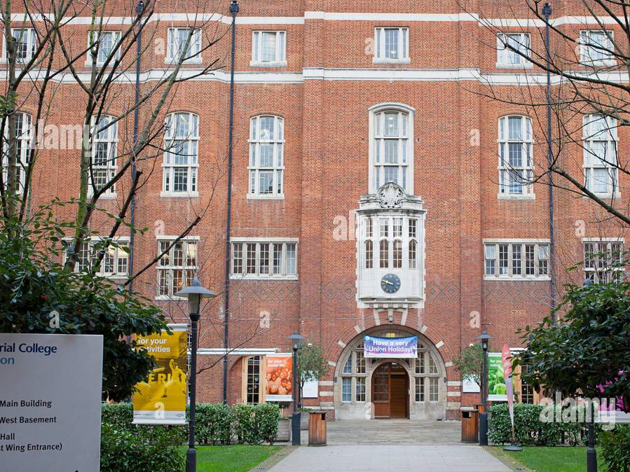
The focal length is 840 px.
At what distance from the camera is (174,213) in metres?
34.1

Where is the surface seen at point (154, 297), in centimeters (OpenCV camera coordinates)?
(-628, 244, 3328)

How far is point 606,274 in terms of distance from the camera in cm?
2638

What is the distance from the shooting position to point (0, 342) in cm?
602

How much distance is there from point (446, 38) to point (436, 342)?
41.2 feet

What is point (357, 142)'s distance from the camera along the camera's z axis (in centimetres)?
3444

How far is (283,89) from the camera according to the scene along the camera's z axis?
35.3 m

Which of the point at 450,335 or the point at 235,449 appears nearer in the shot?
the point at 235,449

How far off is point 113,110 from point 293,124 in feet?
24.1

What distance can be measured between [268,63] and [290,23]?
1.96 m

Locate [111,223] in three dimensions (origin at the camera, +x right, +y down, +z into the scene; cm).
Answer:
(-801, -50, 3364)

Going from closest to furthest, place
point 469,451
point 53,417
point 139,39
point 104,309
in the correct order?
point 53,417 → point 104,309 → point 469,451 → point 139,39

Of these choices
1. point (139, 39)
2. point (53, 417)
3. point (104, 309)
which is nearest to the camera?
point (53, 417)

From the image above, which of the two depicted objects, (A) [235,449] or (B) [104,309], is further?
(A) [235,449]

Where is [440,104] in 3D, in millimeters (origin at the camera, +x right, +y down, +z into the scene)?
(5156, -5400, 34323)

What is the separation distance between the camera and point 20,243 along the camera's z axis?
6.64 metres

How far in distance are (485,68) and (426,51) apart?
2580mm

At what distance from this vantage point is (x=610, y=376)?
7.19 metres

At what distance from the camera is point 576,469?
55.2ft

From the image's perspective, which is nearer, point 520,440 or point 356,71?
point 520,440

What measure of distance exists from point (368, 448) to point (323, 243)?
473 inches

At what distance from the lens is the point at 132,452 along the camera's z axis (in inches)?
451

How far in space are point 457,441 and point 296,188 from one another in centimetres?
1379
